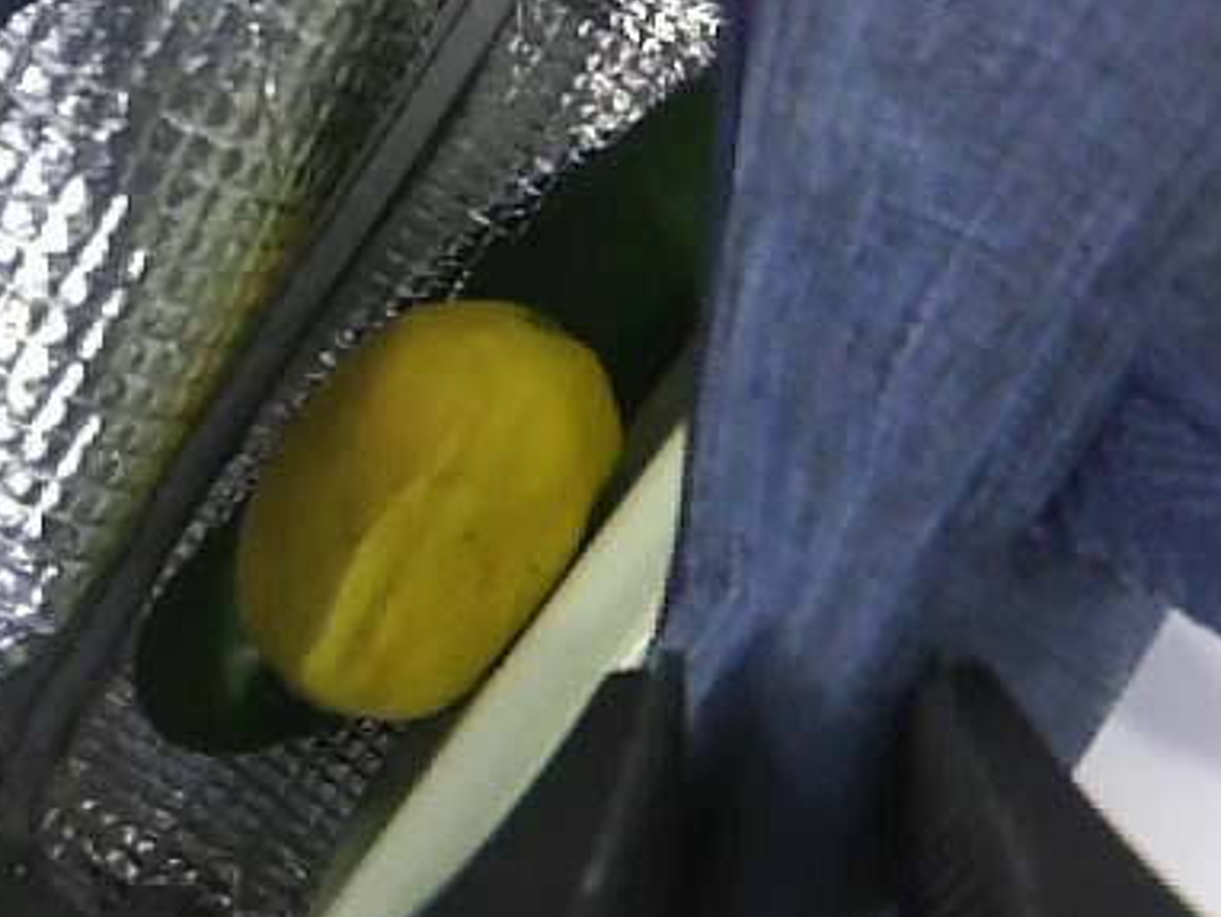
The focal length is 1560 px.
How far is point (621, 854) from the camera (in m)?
0.09
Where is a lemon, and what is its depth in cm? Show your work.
Pixel: (423, 503)
Endpoints: (298, 420), (544, 592)
Size in pixels = sqrt((544 - 298)^2 + (592 - 420)^2) = 300 px
Physical size ≈ 4.0 cm
Distance from the camera = focal length * physical size / size in pixels = 1560 * 4.0 / 300 = 20.8 cm
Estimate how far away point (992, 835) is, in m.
0.09
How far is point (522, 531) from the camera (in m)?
0.20
